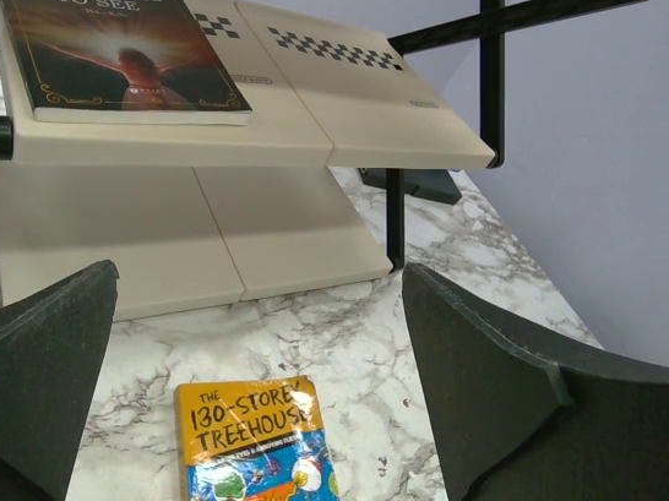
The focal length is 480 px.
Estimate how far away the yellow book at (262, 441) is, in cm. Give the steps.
Actual span ≈ 13.0 cm
Endpoints: (181, 447), (324, 437)
Span in the image = √((324 - 181)² + (447 - 437)²) = 143 px
Distance from the camera = focal length × actual span / span in the image = 480 × 13.0 / 143 = 43.6 cm
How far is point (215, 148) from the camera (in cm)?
33.2
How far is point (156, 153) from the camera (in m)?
0.312
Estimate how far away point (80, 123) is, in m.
0.286
